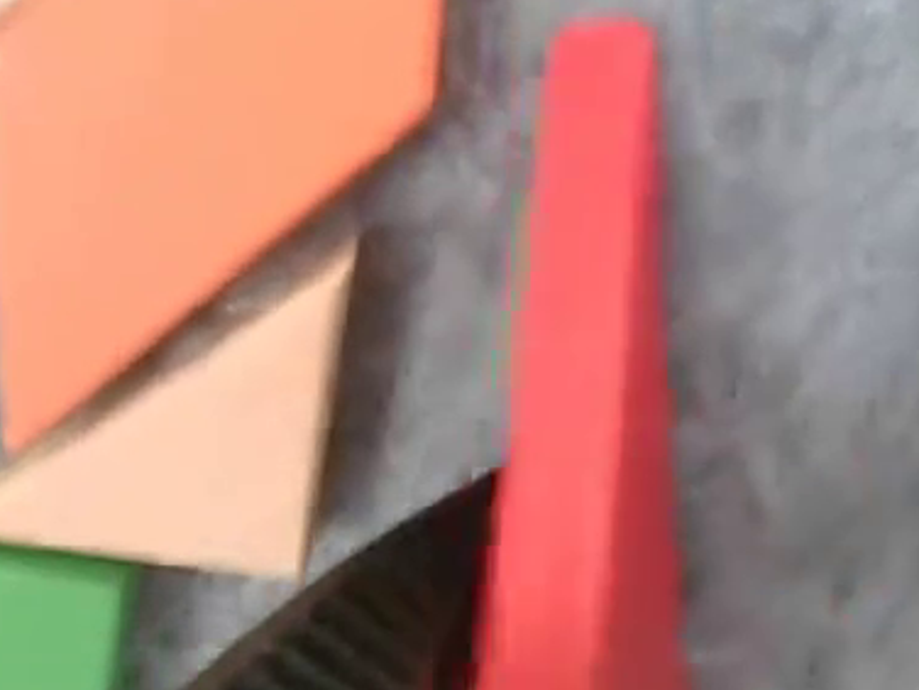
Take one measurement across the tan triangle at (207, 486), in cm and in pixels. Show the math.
Actual span ~ 2.2 cm
Edges: (144, 389), (264, 574)
Span in the image = sqrt((264 - 144)**2 + (574 - 389)**2) = 221 px
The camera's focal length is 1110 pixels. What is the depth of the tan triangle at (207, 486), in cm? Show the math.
Depth = focal length * actual span / span in the image = 1110 * 2.2 / 221 = 11.0 cm
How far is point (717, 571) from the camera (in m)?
0.12
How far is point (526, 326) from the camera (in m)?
0.09
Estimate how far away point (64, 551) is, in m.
0.11
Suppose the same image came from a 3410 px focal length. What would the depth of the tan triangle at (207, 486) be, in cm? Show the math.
Depth = focal length * actual span / span in the image = 3410 * 2.2 / 221 = 33.9 cm
